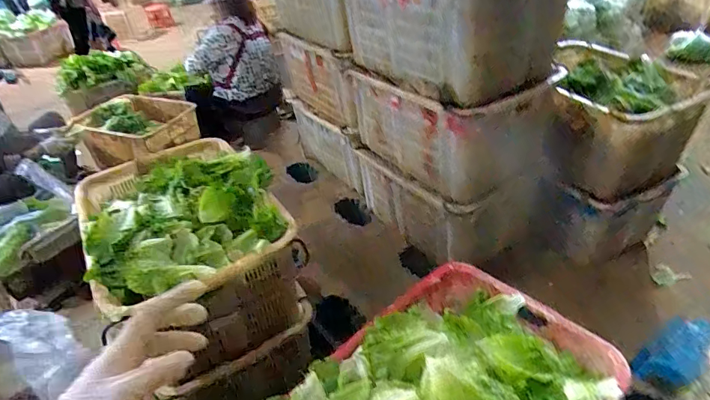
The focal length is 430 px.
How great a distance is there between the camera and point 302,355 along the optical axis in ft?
4.15

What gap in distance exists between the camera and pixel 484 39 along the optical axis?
3.821 ft

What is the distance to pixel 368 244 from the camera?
1.96 m

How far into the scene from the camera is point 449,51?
120.0cm

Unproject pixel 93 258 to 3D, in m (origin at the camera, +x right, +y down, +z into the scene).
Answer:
(-0.604, 0.136, 0.993)

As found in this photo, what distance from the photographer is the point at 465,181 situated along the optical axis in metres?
1.41

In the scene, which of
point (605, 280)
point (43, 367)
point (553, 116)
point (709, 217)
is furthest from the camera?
point (709, 217)

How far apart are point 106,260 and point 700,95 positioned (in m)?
1.84

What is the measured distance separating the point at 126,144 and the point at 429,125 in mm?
1680

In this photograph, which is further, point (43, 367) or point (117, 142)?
point (117, 142)

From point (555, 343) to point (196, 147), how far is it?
1244 millimetres

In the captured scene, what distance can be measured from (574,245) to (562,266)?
0.11m

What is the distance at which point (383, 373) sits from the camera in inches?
33.88

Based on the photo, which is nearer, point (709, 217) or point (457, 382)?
point (457, 382)

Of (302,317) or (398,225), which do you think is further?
(398,225)

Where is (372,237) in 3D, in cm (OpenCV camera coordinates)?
(7.9, 17.0, 193.8)

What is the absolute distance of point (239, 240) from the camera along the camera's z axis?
1.09m

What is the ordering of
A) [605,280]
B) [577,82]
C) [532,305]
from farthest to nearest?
[605,280] → [577,82] → [532,305]

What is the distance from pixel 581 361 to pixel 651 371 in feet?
1.32

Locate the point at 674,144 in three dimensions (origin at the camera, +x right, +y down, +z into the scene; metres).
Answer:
(1.085, -0.187, 1.462)

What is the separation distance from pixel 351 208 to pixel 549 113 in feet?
2.96

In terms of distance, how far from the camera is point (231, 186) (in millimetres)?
1174

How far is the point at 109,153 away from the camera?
236.5 cm
